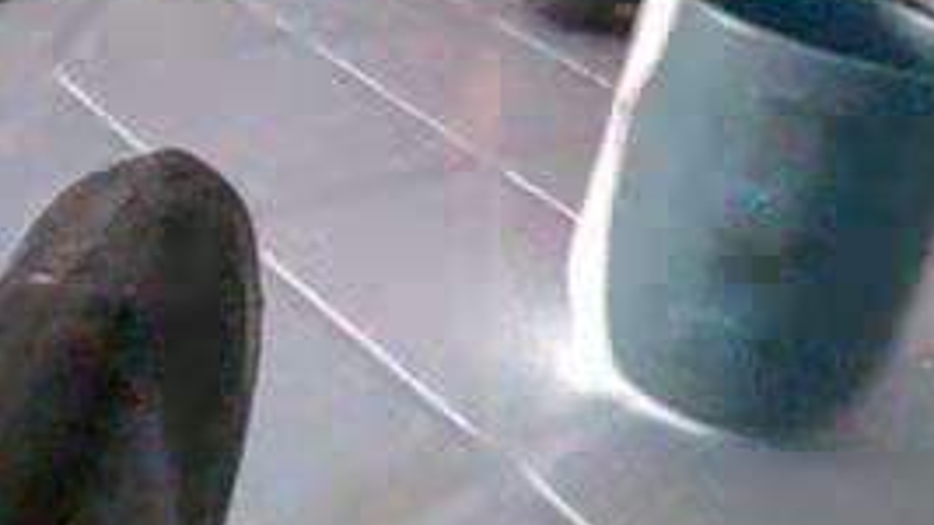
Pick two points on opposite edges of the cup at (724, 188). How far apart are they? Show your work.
Physical size ≈ 7.4 cm
Endpoints: (600, 144), (923, 260)
Size in the image = √((923 - 600)² + (260 - 144)²) = 343 px
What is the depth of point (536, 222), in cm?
41.5
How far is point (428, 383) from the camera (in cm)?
32.1
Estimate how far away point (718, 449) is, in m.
0.319
